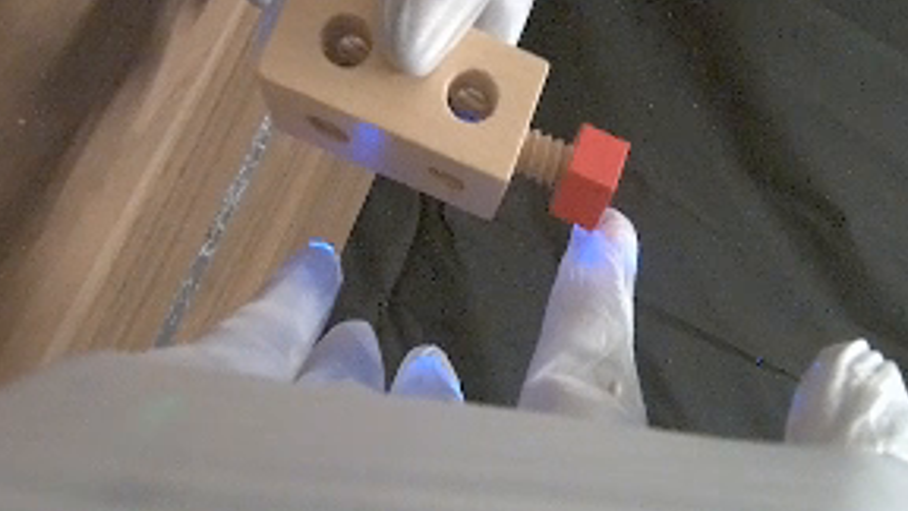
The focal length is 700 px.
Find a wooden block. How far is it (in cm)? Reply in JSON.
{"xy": [433, 130], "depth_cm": 15.6}
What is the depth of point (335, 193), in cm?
52.6
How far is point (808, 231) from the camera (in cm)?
69.7
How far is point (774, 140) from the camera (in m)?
0.72
